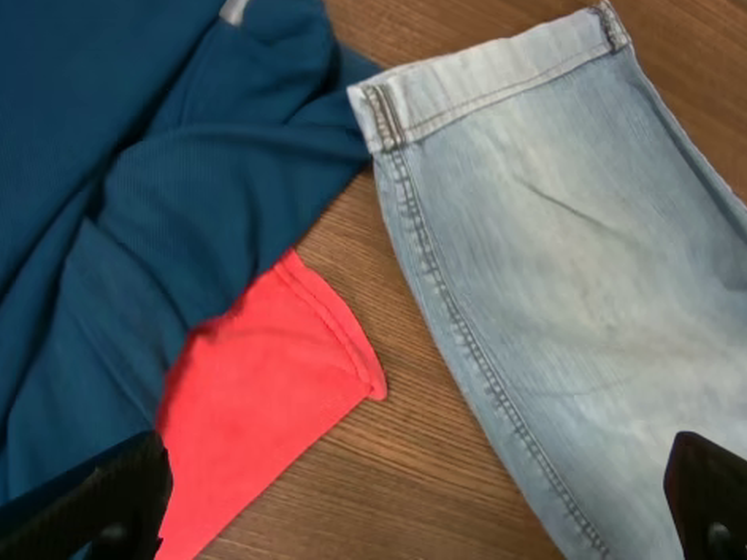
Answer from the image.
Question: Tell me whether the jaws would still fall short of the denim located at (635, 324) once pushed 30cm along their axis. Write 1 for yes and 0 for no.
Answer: 0

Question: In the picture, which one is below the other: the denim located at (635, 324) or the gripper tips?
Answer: The gripper tips

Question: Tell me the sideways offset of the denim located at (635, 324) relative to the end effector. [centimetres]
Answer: Right: 12.9cm

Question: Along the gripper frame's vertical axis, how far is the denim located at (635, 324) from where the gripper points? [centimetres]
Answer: Down: 9.1cm

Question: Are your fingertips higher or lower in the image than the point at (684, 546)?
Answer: Higher

